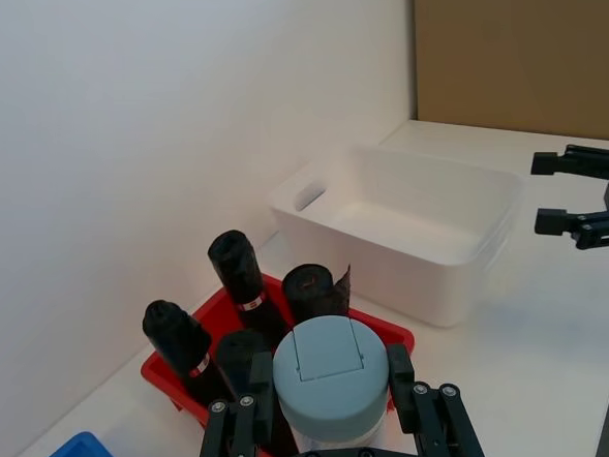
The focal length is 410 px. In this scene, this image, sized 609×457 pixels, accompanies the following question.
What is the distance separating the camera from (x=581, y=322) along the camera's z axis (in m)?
0.452

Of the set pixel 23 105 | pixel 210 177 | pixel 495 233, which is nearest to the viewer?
pixel 23 105

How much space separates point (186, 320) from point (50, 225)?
18.7 cm

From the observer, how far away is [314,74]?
0.683m

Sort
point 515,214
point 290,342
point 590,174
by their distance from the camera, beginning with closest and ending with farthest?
1. point 290,342
2. point 590,174
3. point 515,214

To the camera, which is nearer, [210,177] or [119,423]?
[119,423]

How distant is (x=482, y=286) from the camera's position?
479mm

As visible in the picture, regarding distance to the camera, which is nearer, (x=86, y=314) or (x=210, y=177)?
(x=86, y=314)

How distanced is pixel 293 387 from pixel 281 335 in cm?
33.3

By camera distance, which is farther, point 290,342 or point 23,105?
point 23,105

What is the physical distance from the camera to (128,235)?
496 millimetres

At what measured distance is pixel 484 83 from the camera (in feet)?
2.673

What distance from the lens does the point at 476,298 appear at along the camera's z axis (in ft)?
1.564

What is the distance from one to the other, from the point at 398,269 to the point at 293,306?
15.3 centimetres

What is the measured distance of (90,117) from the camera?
0.430 metres

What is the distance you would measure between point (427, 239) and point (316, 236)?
0.190 metres

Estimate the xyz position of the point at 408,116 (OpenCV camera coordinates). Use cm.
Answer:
(25.3, -27.1, 98.0)

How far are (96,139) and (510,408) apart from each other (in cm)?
50.7

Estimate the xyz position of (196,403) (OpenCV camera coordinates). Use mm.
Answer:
(-103, 168, 390)

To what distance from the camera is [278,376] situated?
0.174m

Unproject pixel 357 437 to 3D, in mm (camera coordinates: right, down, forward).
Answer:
(23, 90, 173)

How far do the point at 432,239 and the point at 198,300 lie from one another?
362 millimetres

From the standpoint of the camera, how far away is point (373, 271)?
0.485m
